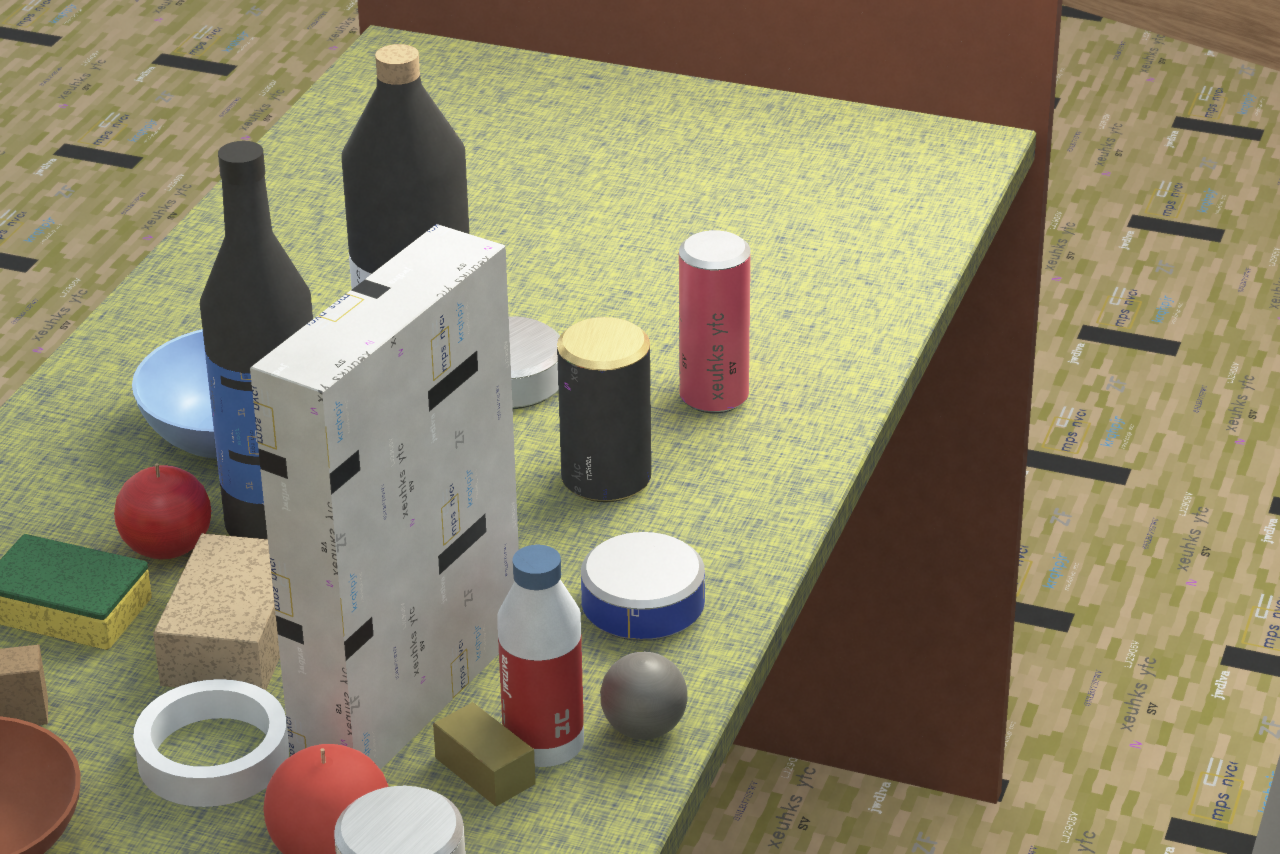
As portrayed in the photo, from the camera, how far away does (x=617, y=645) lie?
198.6 cm

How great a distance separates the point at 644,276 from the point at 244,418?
0.471 metres

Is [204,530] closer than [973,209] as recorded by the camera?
Yes

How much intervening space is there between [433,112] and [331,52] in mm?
2422

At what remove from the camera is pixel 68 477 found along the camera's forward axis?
2157 mm

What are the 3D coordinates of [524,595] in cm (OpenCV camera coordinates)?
(-7.2, 10.5, 182.4)

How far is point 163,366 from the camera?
2.210m

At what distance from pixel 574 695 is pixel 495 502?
0.141 metres

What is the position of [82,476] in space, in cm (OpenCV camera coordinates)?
(-41.1, 3.6, 215.8)

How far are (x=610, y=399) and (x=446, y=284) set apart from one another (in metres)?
0.304

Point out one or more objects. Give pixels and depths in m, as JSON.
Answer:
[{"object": "ball", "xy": [643, 695], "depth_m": 1.870}]

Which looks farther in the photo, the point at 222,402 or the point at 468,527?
the point at 222,402

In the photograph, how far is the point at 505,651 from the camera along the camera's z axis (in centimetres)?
184.4

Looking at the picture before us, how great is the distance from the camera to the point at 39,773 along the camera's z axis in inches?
73.14

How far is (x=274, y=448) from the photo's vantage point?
5.707ft

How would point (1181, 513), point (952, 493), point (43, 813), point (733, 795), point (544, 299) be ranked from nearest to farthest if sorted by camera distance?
point (43, 813)
point (544, 299)
point (952, 493)
point (733, 795)
point (1181, 513)

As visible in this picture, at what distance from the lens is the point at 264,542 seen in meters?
2.010

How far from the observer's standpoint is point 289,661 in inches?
72.22
